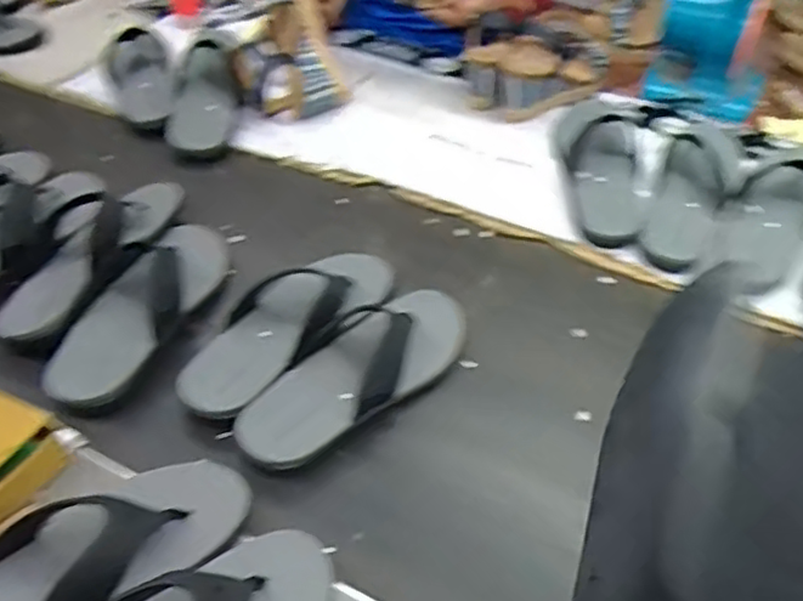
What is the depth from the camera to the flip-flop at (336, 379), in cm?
70.8
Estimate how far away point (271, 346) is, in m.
0.72
